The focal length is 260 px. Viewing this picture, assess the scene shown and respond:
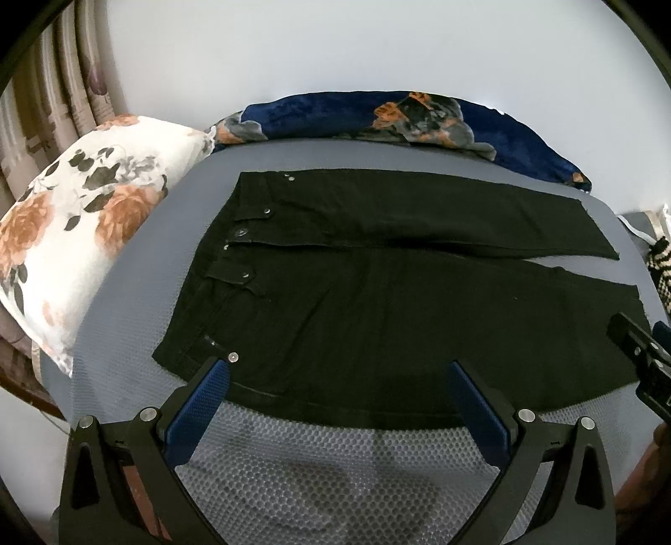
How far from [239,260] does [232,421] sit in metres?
0.18

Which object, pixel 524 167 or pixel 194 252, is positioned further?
pixel 524 167

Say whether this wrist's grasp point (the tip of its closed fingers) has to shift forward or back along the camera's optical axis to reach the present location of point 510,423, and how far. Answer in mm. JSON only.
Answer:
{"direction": "back", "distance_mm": 72}

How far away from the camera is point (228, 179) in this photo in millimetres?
441

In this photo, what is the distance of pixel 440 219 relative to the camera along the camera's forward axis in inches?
13.02

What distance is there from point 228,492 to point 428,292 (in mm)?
278

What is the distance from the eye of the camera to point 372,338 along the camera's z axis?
0.24 m

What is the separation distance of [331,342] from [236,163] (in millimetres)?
448

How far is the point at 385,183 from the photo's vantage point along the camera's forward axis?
395 millimetres

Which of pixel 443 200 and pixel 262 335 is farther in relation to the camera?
pixel 443 200

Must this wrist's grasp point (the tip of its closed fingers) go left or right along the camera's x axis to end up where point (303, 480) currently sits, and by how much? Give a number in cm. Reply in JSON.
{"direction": "left", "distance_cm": 2.6}

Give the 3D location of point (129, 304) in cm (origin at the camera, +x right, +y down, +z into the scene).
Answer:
(-28.5, 3.0, 27.3)

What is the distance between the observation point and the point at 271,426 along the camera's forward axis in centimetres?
19.1

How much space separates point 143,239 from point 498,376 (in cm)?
54.3

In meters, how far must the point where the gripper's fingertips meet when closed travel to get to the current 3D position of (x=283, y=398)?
0.11

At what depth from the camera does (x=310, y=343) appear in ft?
0.76

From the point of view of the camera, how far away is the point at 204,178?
1.504 feet

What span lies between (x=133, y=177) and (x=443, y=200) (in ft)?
1.94

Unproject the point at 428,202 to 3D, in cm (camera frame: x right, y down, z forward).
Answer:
(14.2, -12.2, 36.3)

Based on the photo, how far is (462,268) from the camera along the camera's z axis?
28.3 centimetres

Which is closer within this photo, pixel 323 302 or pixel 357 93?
pixel 323 302

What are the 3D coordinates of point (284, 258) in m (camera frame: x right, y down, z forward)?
(-0.060, -0.029, 0.295)

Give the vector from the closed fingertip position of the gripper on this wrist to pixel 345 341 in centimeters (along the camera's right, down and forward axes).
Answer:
(0.9, 1.9, 10.4)

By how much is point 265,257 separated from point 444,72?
1.871 feet

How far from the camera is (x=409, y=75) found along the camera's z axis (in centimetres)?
43.3

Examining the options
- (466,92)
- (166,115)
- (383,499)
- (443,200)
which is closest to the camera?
(383,499)

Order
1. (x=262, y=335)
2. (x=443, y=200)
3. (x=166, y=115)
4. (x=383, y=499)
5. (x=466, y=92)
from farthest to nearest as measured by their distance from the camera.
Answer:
1. (x=166, y=115)
2. (x=466, y=92)
3. (x=443, y=200)
4. (x=262, y=335)
5. (x=383, y=499)
